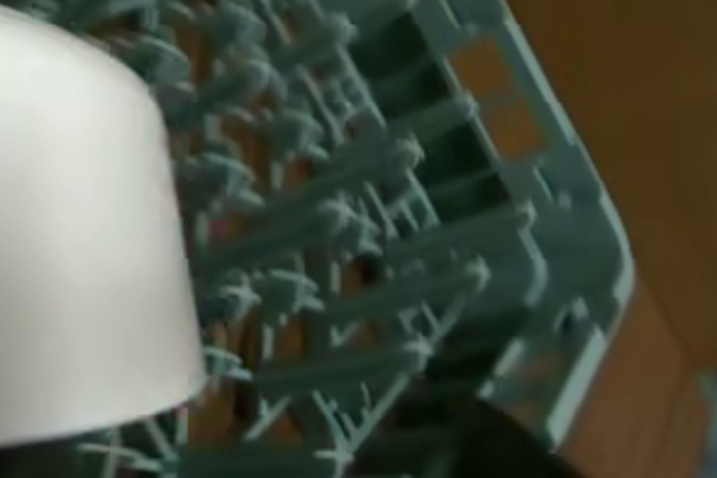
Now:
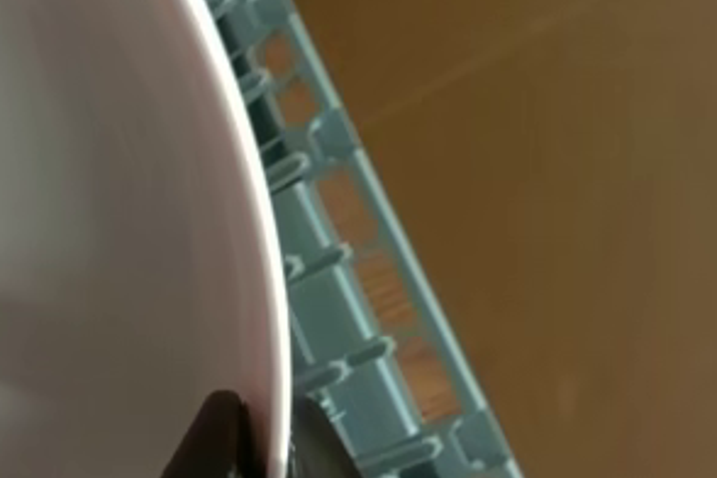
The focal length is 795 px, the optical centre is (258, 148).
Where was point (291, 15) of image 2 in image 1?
out of view
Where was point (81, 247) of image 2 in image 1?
out of view
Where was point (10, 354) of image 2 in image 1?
out of view
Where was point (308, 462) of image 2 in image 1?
on the gripper
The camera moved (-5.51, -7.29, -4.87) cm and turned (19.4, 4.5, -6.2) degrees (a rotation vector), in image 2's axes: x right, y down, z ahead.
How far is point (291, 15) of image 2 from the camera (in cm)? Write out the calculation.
Match in image 1: out of view, so can't triangulate
Depth ≈ 46.6 cm
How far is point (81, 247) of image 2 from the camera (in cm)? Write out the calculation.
Match in image 1: out of view, so can't triangulate
Depth ≈ 13.0 cm
